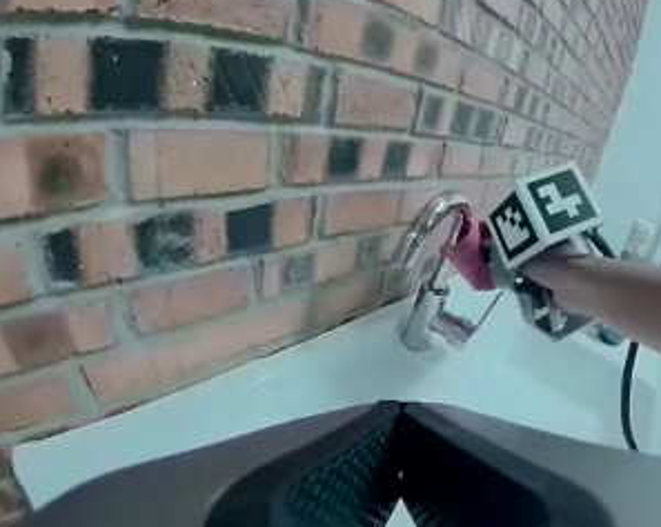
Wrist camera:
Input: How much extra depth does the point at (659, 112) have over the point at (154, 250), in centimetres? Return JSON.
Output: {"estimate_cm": 66.1}
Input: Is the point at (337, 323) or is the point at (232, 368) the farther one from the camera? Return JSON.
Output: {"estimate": "point at (337, 323)"}
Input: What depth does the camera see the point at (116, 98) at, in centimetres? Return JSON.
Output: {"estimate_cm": 18.7}
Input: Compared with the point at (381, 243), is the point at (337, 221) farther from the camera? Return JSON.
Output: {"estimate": false}
